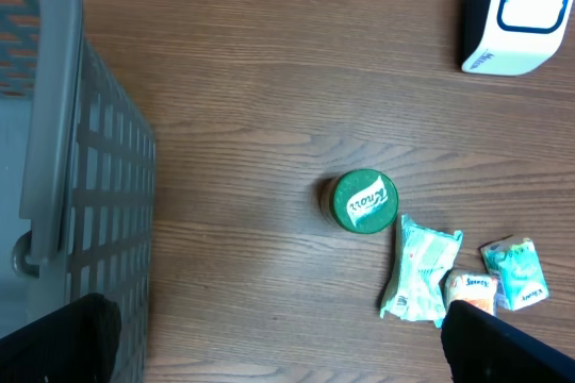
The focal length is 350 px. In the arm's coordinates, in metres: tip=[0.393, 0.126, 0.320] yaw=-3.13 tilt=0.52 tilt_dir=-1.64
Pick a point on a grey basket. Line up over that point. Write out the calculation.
Grey basket: at (45, 142)
Going straight down, the gripper lands at: (263, 236)
Offset right in the image ≈ -0.097 m
Offset up in the image ≈ 0.058 m
Image right, in the arm's axes = (cos(yaw), sin(yaw)) = (cos(-3.13), sin(-3.13)) = (-1.000, -0.012)
Image up, in the arm's axes = (-sin(yaw), cos(yaw)) = (0.012, -1.000)
Move = offset right · image right + offset up · image up = -0.097 · (-1.000, -0.012) + 0.058 · (0.012, -1.000) = (0.098, -0.057) m
Goal = tip + move = (0.393, 0.126) + (0.098, -0.057) = (0.491, 0.069) m
Distance to move = √(0.098² + (-0.057)²) = 0.113 m
Already lined up (within 0.02 m)? 0.113 ≥ 0.02, so no
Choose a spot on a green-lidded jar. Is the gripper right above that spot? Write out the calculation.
Green-lidded jar: at (359, 200)
Going straight down, the gripper lands at: (263, 236)
Offset right in the image ≈ 0.091 m
Offset up in the image ≈ 0.041 m
Image right, in the arm's axes = (cos(yaw), sin(yaw)) = (cos(-3.13), sin(-3.13)) = (-1.000, -0.012)
Image up, in the arm's axes = (-sin(yaw), cos(yaw)) = (0.012, -1.000)
Move = offset right · image right + offset up · image up = 0.091 · (-1.000, -0.012) + 0.041 · (0.012, -1.000) = (-0.091, -0.042) m
Goal = tip + move = (0.393, 0.126) + (-0.091, -0.042) = (0.302, 0.084) m
Distance to move = √((-0.091)² + (-0.042)²) = 0.100 m
Lined up (within 0.02 m)? 0.100 ≥ 0.02, so no
